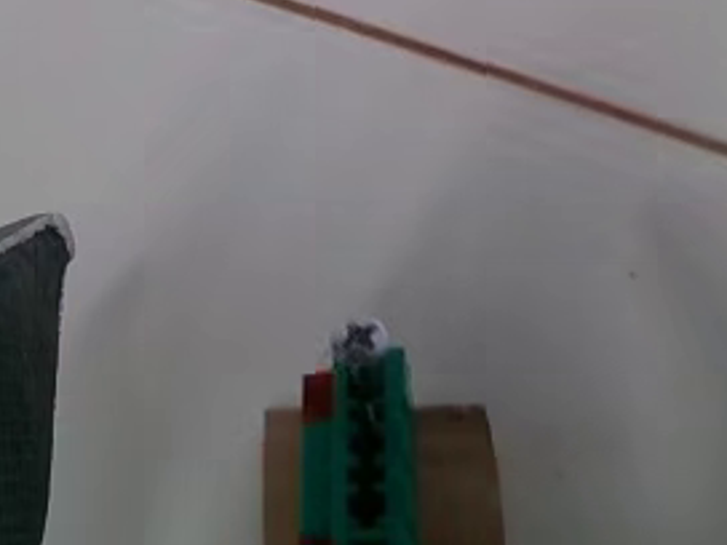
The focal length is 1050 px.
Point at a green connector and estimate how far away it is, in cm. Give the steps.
Position in the image: (372, 532)
Edges: (300, 494), (415, 495)
Size in pixels = sqrt((415 - 300)^2 + (495 - 494)^2) = 115 px
Actual size ≈ 1.1 cm
Distance = focal length * actual size / size in pixels = 1050 * 1.1 / 115 = 10.0 cm
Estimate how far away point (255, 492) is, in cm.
12.1
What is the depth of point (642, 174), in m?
0.141
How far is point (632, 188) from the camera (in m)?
0.140
